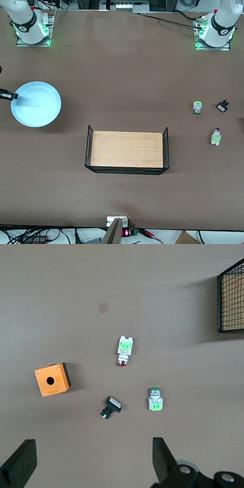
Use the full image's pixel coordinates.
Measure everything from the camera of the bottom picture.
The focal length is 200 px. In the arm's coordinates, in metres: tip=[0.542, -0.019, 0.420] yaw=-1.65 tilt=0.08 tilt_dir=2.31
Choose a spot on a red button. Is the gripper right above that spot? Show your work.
Red button: at (123, 349)
Going straight down, the gripper lands at: (112, 368)
Gap right in the picture ≈ 0.033 m
Gap up in the picture ≈ 0.055 m
Picture right, in the arm's axes = (cos(yaw), sin(yaw)) = (cos(-1.65), sin(-1.65)) = (-0.079, -0.997)
Picture up, in the arm's axes = (-sin(yaw), cos(yaw)) = (0.997, -0.079)
Move = gap right · picture right + gap up · picture up = 0.033 · (-0.079, -0.997) + 0.055 · (0.997, -0.079) = (0.052, -0.037) m
Goal = tip + move = (0.542, -0.019) + (0.052, -0.037) = (0.594, -0.056) m
Distance to move = √(0.052² + (-0.037)²) = 0.064 m
Lined up (within 0.02 m)? 0.064 ≥ 0.02, so no
